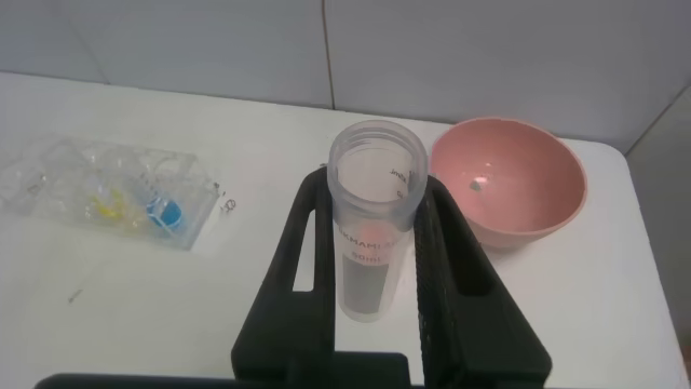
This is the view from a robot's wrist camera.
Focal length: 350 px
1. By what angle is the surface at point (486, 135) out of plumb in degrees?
18°
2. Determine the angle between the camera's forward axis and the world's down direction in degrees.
37°
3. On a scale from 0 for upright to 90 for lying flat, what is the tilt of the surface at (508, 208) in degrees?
81°
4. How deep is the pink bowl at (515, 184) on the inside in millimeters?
68mm
